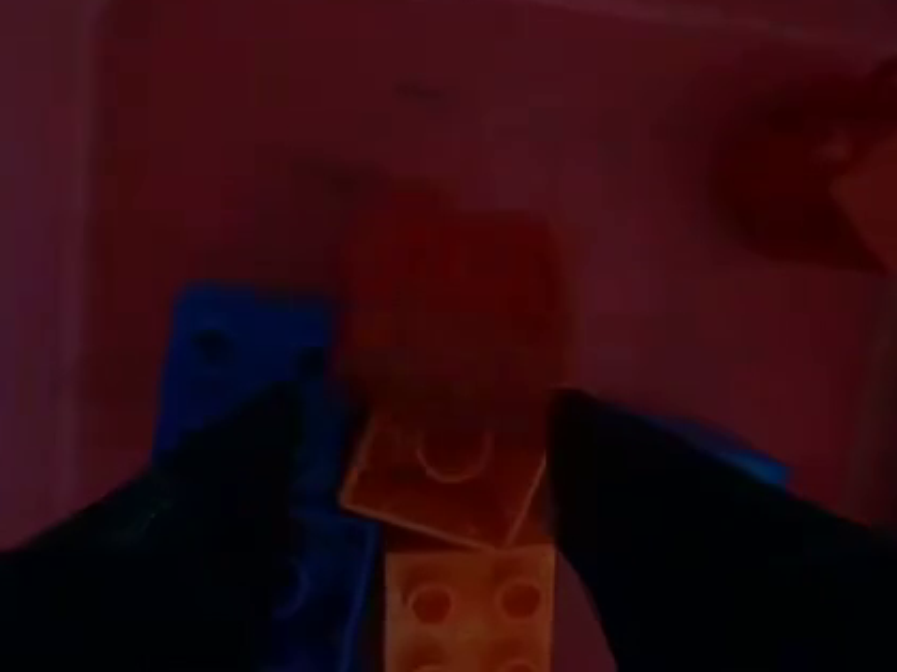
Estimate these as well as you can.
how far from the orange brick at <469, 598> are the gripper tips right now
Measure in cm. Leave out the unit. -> 4.1
